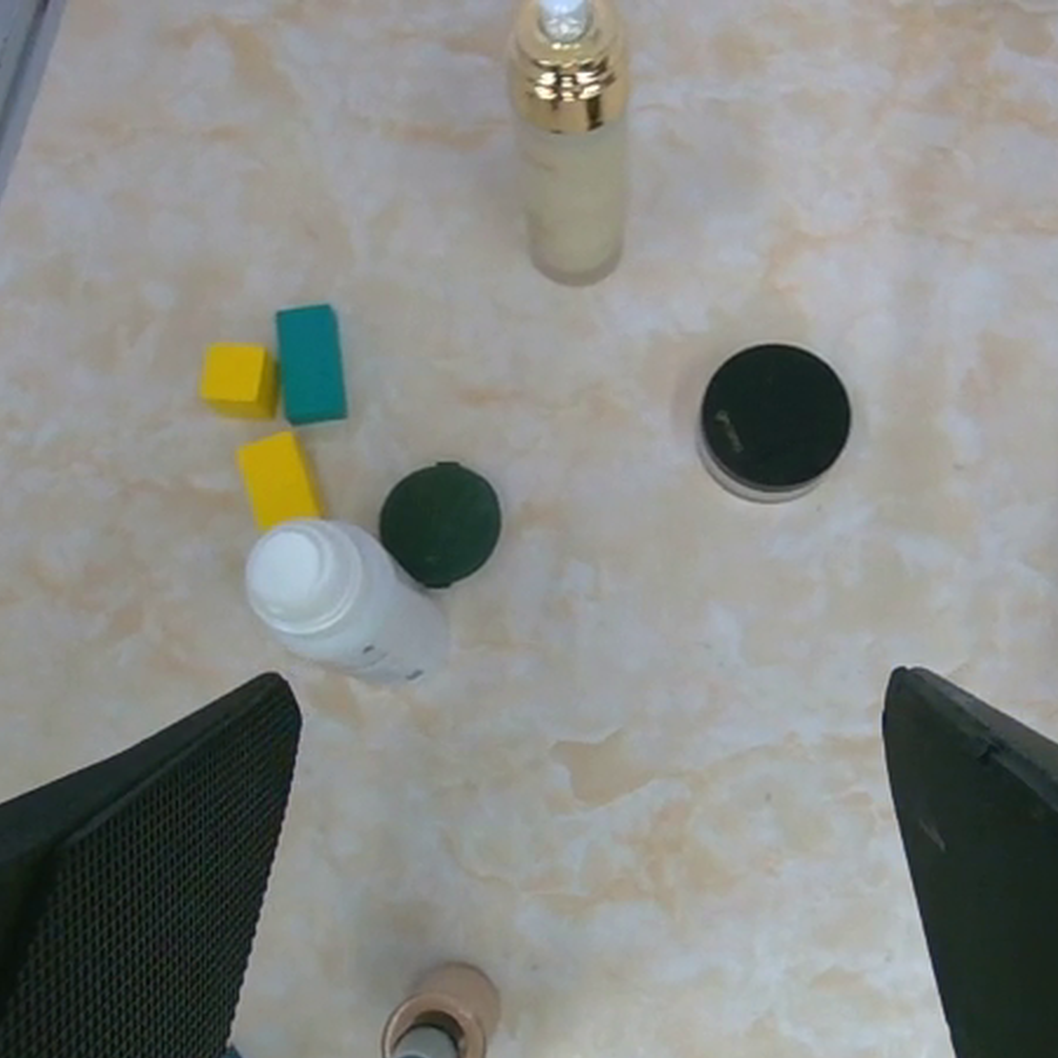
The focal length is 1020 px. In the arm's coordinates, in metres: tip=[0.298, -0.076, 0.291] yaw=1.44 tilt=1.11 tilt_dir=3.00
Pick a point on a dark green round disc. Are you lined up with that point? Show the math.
Dark green round disc: pixel (444, 514)
Where the gripper would land if it went straight down: (585, 772)
Offset right in the picture ≈ -0.059 m
Offset up in the picture ≈ 0.106 m
Picture right, in the arm's axes = (cos(yaw), sin(yaw)) = (cos(1.44), sin(1.44)) = (0.130, 0.991)
Picture up, in the arm's axes = (-sin(yaw), cos(yaw)) = (-0.991, 0.130)
Move = offset right * picture right + offset up * picture up = -0.059 * (0.130, 0.991) + 0.106 * (-0.991, 0.130) = (-0.113, -0.045) m
New position = tip + move = (0.298, -0.076) + (-0.113, -0.045) = (0.185, -0.121) m
Distance to move = sqrt((-0.113)^2 + (-0.045)^2) = 0.122 m
Lined up (within 0.02 m)? 0.122 >= 0.02, so no
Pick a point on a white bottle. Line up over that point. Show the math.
White bottle: pixel (355, 620)
Where the gripper would land if it went straight down: (585, 772)
Offset right in the picture ≈ -0.066 m
Offset up in the picture ≈ 0.038 m
Picture right, in the arm's axes = (cos(yaw), sin(yaw)) = (cos(1.44), sin(1.44)) = (0.130, 0.991)
Picture up, in the arm's axes = (-sin(yaw), cos(yaw)) = (-0.991, 0.130)
Move = offset right * picture right + offset up * picture up = -0.066 * (0.130, 0.991) + 0.038 * (-0.991, 0.130) = (-0.046, -0.060) m
New position = tip + move = (0.298, -0.076) + (-0.046, -0.060) = (0.252, -0.136) m
Distance to move = sqrt((-0.046)^2 + (-0.060)^2) = 0.076 m
Lined up to begin with (within 0.02 m)? 0.076 >= 0.02, so no
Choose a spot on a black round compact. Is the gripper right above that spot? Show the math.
Black round compact: pixel (775, 397)
Where the gripper would land if it went straight down: (585, 772)
Offset right in the picture ≈ 0.078 m
Offset up in the picture ≈ 0.149 m
Picture right, in the arm's axes = (cos(yaw), sin(yaw)) = (cos(1.44), sin(1.44)) = (0.130, 0.991)
Picture up, in the arm's axes = (-sin(yaw), cos(yaw)) = (-0.991, 0.130)
Move = offset right * picture right + offset up * picture up = 0.078 * (0.130, 0.991) + 0.149 * (-0.991, 0.130) = (-0.138, 0.097) m
New position = tip + move = (0.298, -0.076) + (-0.138, 0.097) = (0.160, 0.021) m
Distance to move = sqrt((-0.138)^2 + 0.097^2) = 0.169 m
Lined up (within 0.02 m)? 0.169 >= 0.02, so no
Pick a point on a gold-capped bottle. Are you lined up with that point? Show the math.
Gold-capped bottle: pixel (547, 45)
Where the gripper would land if it went straight down: (585, 772)
Offset right in the picture ≈ -0.012 m
Offset up in the picture ≈ 0.221 m
Picture right, in the arm's axes = (cos(yaw), sin(yaw)) = (cos(1.44), sin(1.44)) = (0.130, 0.991)
Picture up, in the arm's axes = (-sin(yaw), cos(yaw)) = (-0.991, 0.130)
Move = offset right * picture right + offset up * picture up = -0.012 * (0.130, 0.991) + 0.221 * (-0.991, 0.130) = (-0.221, 0.017) m
New position = tip + move = (0.298, -0.076) + (-0.221, 0.017) = (0.077, -0.059) m
Distance to move = sqrt((-0.221)^2 + 0.017^2) = 0.222 m
Lined up (within 0.02 m)? 0.222 >= 0.02, so no
